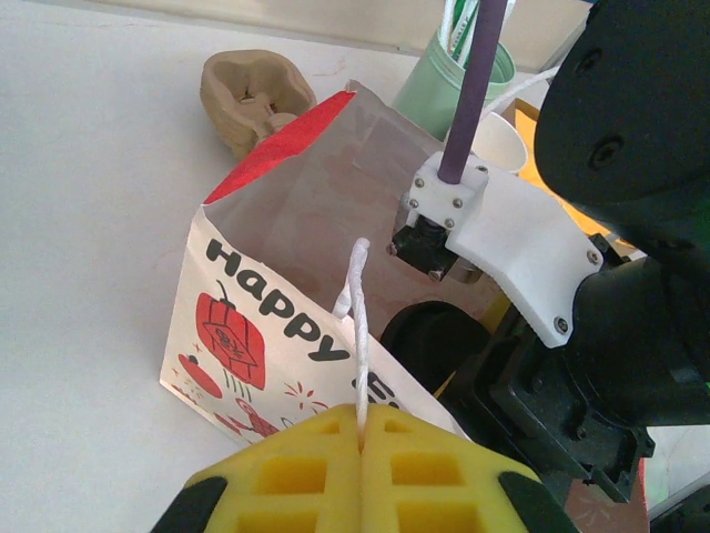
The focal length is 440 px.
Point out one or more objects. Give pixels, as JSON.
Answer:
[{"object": "red-and-white paper bag", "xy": [266, 322]}]

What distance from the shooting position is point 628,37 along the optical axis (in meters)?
0.081

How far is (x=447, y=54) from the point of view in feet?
1.516

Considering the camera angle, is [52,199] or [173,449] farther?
[52,199]

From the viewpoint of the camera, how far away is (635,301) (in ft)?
0.444

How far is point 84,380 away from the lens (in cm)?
33.8

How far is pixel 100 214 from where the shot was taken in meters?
0.402

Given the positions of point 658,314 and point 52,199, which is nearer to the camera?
point 658,314

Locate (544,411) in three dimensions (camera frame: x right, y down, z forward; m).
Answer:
(0.062, 0.048, 0.142)

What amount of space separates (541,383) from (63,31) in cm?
59.0

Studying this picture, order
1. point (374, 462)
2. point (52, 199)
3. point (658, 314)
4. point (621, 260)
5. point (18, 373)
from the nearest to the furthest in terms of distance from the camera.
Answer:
point (374, 462) → point (658, 314) → point (621, 260) → point (18, 373) → point (52, 199)

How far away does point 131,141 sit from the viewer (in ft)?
1.470

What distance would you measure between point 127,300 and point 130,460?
0.428 feet

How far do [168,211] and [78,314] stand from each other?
0.126 m

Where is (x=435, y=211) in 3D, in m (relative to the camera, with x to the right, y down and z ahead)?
(0.028, -0.019, 0.153)

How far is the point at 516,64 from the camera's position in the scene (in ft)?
2.856

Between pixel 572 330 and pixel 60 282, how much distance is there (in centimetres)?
38.7

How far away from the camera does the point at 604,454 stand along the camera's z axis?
149mm
